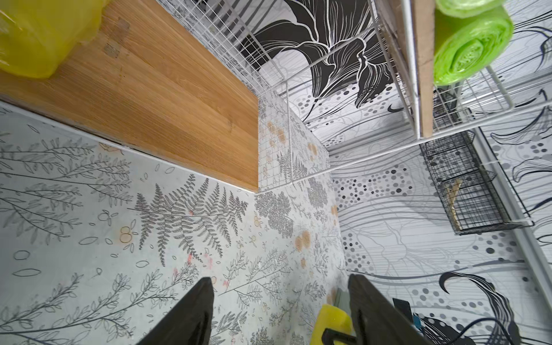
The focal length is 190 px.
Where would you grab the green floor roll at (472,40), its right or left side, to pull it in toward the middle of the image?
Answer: left
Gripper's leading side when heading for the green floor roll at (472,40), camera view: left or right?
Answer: right
